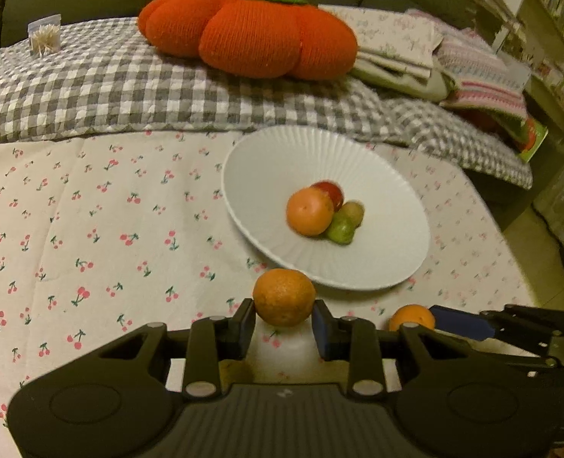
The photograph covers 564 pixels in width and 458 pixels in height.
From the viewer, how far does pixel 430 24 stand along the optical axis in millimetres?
493

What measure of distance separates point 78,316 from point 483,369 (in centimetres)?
23.8

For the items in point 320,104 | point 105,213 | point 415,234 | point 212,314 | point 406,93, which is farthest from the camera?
point 406,93

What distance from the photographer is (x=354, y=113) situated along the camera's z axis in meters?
0.40

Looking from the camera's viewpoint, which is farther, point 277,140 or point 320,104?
point 320,104

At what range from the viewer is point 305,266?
8.17 inches

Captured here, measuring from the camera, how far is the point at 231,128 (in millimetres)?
332

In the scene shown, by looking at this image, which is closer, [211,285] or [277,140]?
[211,285]

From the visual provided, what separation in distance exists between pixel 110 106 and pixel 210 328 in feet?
1.05

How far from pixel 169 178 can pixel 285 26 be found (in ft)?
0.79

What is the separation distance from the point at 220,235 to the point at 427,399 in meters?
0.22

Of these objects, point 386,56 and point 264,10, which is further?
point 386,56

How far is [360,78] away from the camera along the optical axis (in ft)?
1.76

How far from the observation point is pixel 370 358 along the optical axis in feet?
0.24

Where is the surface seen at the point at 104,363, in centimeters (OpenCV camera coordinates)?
(-4.9, 3.7, 6.1)

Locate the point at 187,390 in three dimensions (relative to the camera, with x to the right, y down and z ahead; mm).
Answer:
(-23, 39, 58)

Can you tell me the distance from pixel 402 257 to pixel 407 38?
0.56 meters

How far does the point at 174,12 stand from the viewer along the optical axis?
26.5 centimetres

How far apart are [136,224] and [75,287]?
0.261 ft

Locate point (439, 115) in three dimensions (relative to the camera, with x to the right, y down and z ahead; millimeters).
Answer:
(339, -249, 508)

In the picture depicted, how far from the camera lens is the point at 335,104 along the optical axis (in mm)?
392

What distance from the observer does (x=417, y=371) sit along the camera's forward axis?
0.07 meters

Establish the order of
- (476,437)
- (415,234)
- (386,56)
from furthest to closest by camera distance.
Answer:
(386,56), (415,234), (476,437)
